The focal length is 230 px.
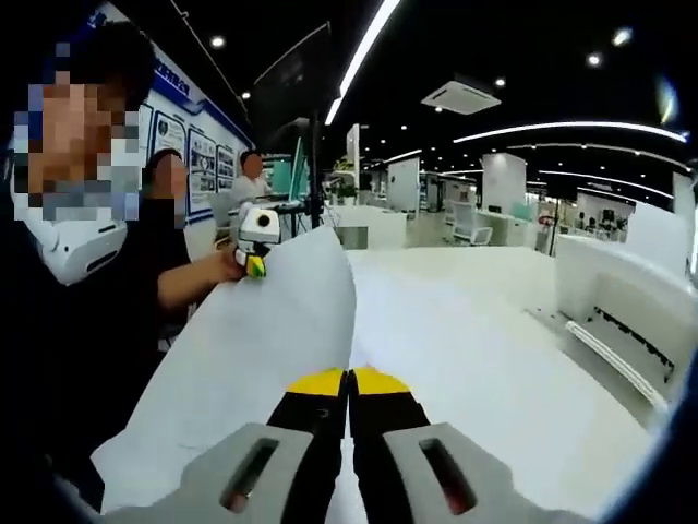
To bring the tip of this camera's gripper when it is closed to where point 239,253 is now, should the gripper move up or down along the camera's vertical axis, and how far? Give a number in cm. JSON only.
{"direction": "up", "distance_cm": 7.6}

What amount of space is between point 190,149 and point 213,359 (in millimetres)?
2918

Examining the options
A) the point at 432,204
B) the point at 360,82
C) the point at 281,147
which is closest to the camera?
the point at 281,147

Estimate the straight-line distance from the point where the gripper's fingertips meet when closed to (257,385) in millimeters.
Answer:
140

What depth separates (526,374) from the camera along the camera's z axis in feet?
0.61

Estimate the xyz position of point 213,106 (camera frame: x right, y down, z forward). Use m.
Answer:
(-1.999, -2.360, 2.355)

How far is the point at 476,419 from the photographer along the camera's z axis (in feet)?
0.49

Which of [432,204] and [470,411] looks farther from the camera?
[432,204]

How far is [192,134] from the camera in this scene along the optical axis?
1982 millimetres

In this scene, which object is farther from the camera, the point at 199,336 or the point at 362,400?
the point at 199,336

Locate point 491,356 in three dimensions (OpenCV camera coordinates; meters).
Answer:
(0.178, 0.113, 0.230)

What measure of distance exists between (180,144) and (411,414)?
2.88m

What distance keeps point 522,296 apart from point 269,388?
48.2 centimetres

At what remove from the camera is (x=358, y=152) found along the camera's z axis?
3.32 m

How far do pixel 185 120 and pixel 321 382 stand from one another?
9.859 ft

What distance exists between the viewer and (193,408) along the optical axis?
0.15m

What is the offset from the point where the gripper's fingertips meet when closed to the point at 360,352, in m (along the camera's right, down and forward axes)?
(0.003, 0.048, 0.133)

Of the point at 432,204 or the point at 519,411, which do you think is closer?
the point at 519,411

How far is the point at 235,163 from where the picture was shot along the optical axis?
3838mm

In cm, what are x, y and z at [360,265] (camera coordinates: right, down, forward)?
(3.1, 0.1, 57.2)

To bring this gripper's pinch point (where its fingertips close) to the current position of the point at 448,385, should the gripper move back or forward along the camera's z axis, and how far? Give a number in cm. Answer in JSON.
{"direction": "forward", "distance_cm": 6.9}

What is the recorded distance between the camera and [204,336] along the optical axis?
0.26 metres

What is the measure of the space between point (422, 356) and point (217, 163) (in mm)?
3864

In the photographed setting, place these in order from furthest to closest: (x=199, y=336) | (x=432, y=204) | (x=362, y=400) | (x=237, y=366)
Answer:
1. (x=432, y=204)
2. (x=199, y=336)
3. (x=237, y=366)
4. (x=362, y=400)

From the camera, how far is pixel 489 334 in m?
0.27

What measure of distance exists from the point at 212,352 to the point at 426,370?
0.842 ft

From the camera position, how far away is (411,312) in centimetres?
34.7
